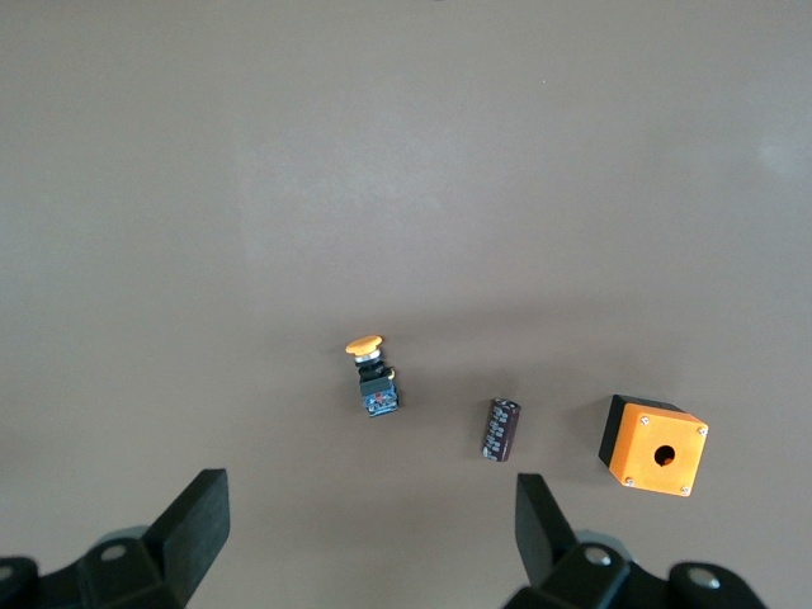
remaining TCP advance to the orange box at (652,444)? Something like 30.5cm.
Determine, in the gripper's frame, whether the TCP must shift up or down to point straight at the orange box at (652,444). You'd move down.
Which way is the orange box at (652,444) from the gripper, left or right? Easy: right.
